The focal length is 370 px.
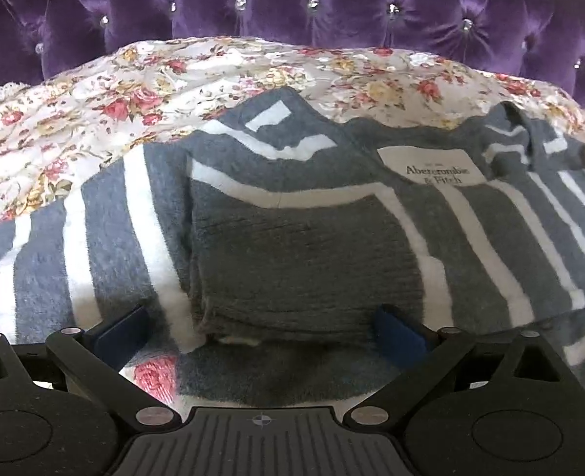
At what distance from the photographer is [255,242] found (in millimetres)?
156

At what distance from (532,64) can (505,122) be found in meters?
0.211

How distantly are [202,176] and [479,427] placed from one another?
0.171 meters

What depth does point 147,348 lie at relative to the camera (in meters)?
0.128

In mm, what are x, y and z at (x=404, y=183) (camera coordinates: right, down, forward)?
(60, -29, 188)

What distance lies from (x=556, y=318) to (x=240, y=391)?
14.2 centimetres

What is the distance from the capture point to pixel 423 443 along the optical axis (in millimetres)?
53

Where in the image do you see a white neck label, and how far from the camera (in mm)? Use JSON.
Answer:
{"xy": [431, 166], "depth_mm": 211}

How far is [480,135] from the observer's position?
237 mm

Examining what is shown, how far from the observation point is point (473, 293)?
14.2cm

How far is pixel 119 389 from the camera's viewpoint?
0.219 ft

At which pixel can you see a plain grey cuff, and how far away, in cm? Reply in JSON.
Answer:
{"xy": [300, 271], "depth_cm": 14.7}

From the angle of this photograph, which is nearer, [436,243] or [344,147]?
[436,243]

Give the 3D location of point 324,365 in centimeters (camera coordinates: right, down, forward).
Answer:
(1.2, 4.6, 12.5)

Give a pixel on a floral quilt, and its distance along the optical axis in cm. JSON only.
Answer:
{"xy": [119, 105], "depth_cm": 24.2}

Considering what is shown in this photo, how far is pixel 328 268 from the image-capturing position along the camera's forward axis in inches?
5.85

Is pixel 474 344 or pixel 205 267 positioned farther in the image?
pixel 205 267

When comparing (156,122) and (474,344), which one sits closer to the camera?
(474,344)

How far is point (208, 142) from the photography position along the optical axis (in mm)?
213

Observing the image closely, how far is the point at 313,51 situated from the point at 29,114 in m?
0.303
